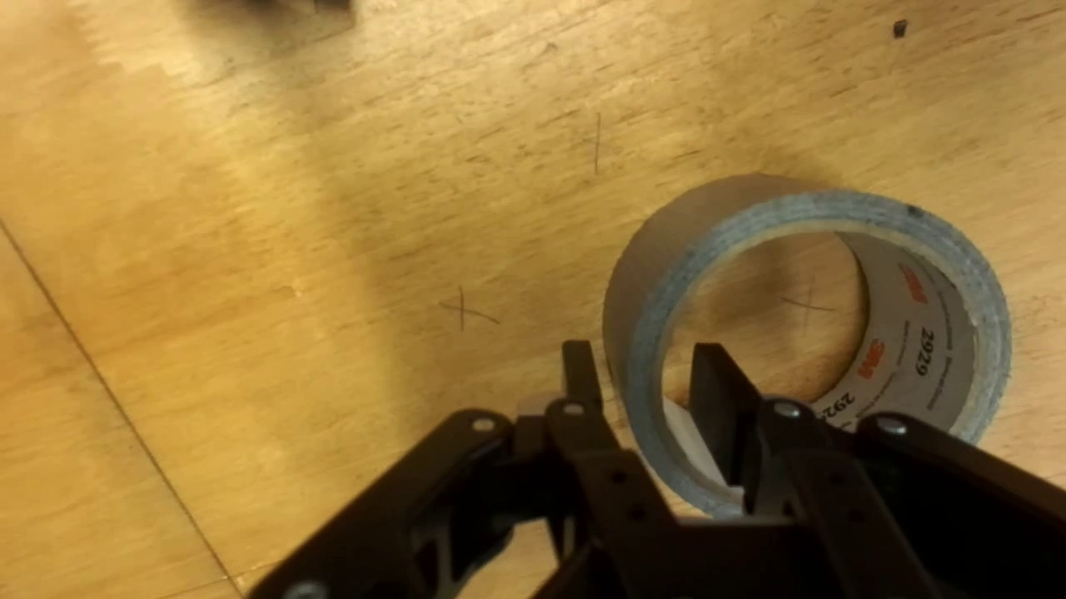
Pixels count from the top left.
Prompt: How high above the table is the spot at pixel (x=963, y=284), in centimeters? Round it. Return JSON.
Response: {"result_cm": 5}

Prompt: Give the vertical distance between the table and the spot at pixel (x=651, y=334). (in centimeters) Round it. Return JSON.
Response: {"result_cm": 5}

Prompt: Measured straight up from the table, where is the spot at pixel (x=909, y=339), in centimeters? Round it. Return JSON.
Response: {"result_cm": 2}

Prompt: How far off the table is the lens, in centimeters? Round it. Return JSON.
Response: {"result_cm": 19}

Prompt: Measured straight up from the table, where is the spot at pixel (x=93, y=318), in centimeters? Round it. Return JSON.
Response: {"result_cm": 0}

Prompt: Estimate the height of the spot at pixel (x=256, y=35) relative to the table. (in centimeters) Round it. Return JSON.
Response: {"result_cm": 0}

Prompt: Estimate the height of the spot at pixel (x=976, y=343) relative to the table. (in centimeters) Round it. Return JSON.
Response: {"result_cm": 4}

